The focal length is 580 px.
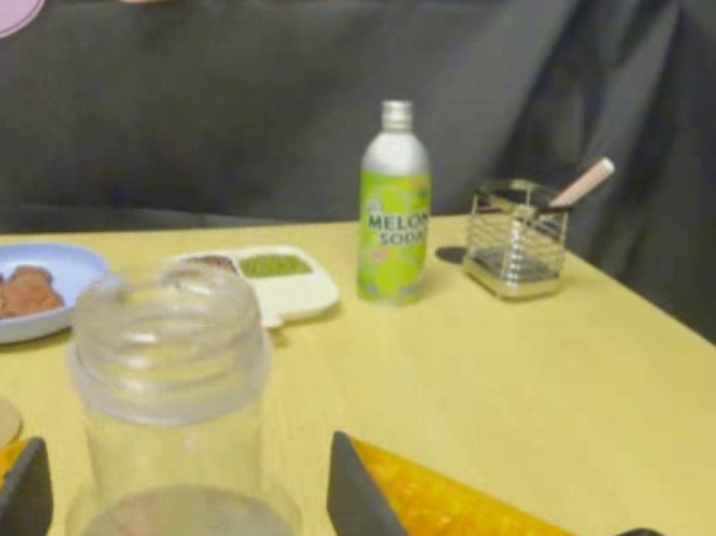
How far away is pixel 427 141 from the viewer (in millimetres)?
824

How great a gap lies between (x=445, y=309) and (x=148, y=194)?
54.4cm

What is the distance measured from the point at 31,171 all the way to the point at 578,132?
2.803 ft

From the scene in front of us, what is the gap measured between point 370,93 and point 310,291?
430mm

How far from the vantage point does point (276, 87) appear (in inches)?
31.11

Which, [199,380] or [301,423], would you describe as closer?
[199,380]

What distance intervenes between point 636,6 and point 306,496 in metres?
0.891

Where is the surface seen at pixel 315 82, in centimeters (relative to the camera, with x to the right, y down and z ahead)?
(-5.2, -30.2, 79.2)

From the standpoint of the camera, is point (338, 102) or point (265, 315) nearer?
point (265, 315)

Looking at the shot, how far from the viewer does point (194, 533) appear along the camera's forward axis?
12.3 cm

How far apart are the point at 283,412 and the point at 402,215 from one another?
212mm

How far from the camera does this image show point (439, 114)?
2.654ft

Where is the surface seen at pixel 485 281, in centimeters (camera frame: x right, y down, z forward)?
(12.5, 1.6, 55.4)

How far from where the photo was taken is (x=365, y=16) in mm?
753

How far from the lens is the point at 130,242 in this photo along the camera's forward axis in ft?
2.173

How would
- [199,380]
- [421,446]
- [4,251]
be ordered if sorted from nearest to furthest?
1. [199,380]
2. [421,446]
3. [4,251]

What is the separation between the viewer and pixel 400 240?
0.494 metres

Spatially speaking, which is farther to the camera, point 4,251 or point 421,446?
point 4,251

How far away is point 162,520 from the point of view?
119mm

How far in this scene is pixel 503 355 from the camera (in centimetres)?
45.2

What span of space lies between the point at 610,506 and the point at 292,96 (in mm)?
713

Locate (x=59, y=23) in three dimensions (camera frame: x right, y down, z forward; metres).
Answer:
(-0.420, -0.413, 0.698)

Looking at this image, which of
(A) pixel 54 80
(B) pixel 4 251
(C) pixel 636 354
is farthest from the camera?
(A) pixel 54 80
